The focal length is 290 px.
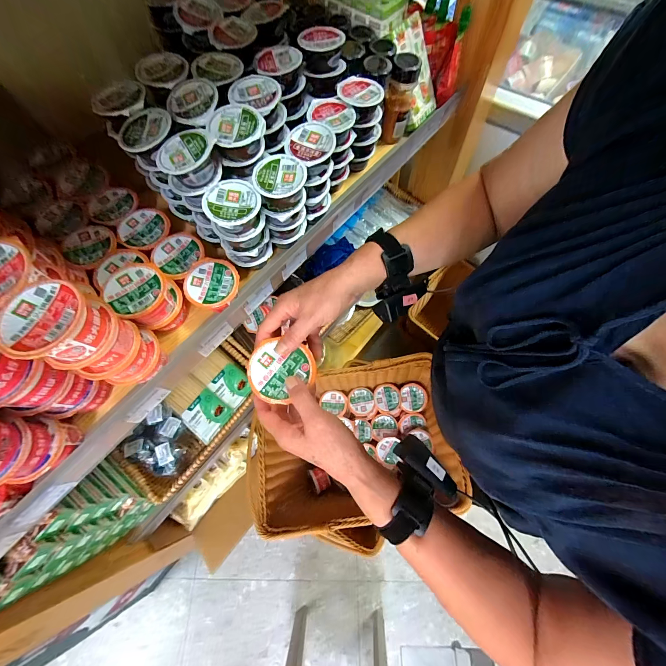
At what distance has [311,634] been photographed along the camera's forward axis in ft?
3.29

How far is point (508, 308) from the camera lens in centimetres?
22.4

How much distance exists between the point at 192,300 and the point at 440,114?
0.63m

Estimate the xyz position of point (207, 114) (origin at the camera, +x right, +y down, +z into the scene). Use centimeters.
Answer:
(-16.2, -28.2, 37.6)

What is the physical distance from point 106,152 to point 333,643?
154.7 centimetres

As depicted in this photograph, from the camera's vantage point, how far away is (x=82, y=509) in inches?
18.52

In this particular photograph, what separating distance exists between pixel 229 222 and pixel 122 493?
57.7 cm

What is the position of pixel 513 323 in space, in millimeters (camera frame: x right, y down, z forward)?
(138, -7, 222)

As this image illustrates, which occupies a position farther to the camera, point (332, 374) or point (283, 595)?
point (283, 595)

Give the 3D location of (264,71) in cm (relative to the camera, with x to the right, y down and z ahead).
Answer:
(-9.7, -36.9, 41.1)

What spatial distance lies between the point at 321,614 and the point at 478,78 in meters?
1.61

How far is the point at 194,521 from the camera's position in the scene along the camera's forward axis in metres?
0.84

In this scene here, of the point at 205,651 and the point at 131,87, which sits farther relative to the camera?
the point at 205,651

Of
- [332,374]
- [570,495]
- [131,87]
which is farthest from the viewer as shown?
[332,374]

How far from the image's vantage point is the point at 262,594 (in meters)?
1.07

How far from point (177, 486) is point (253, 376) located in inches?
19.71

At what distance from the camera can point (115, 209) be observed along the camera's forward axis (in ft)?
1.50

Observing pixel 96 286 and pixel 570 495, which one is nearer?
pixel 570 495

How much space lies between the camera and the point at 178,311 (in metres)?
0.41

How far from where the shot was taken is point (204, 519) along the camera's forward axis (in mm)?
873

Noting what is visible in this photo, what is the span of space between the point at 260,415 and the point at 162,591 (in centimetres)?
128.4

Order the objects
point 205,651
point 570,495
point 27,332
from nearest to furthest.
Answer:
point 570,495 < point 27,332 < point 205,651

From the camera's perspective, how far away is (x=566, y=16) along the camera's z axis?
1161mm
